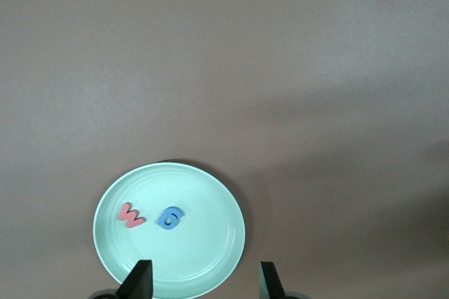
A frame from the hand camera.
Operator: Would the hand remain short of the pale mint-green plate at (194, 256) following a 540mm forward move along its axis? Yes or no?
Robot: No.
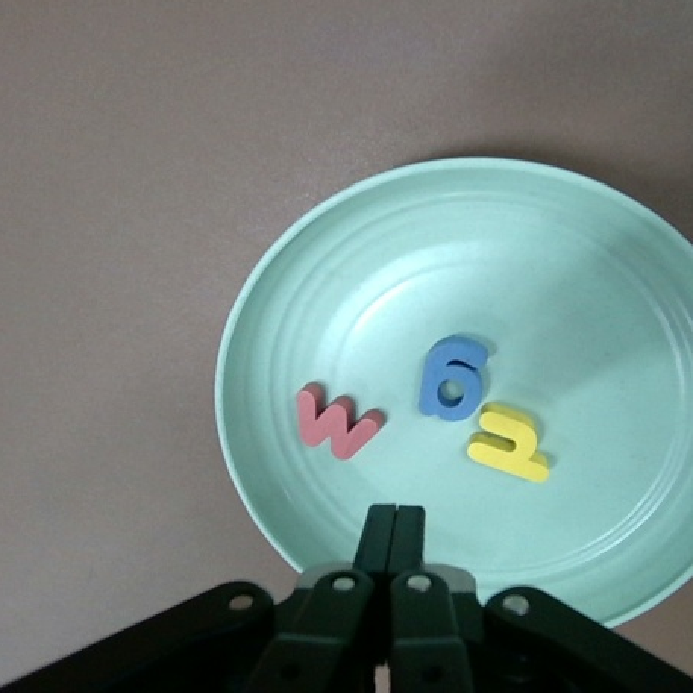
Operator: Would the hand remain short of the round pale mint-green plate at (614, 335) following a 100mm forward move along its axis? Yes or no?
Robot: No.
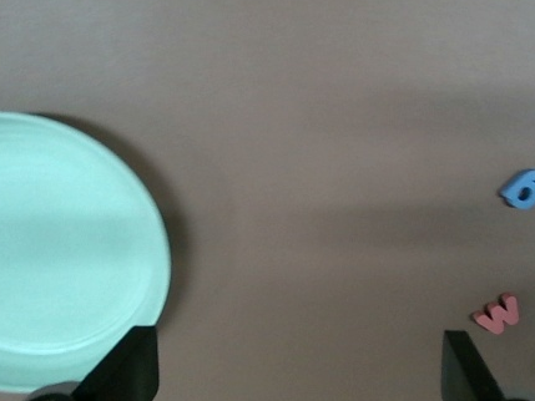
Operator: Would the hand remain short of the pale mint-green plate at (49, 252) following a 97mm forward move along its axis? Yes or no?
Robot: Yes.
